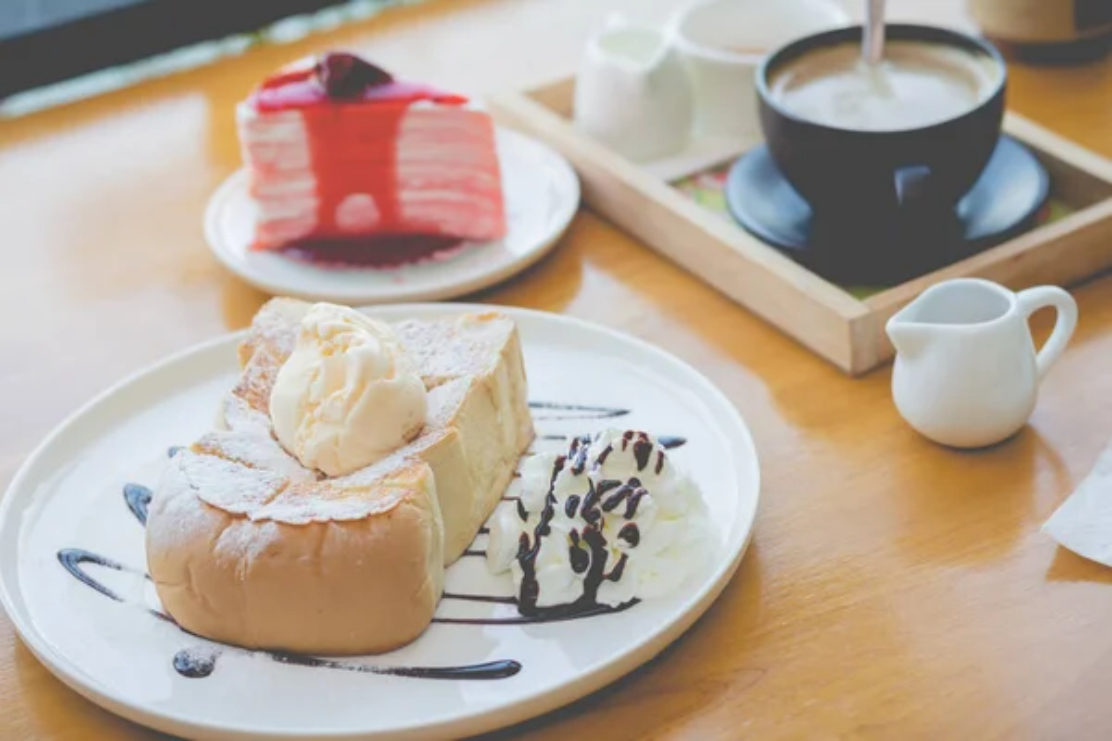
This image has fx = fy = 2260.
the black coffee cup - width: 9.3 centimetres
the strawberry crepe cake slice width across: 8.0 centimetres
approx. length of the dessert plate at pixel (427, 280): 15.3 centimetres
the whipped cream swirl measured width: 7.8 centimetres
farther from viewpoint the whipped cream swirl vs the dessert plate at pixel (427, 280): the dessert plate
est. length of the strawberry crepe cake slice: 11.7 centimetres
the black saucer maximum length: 12.7 centimetres
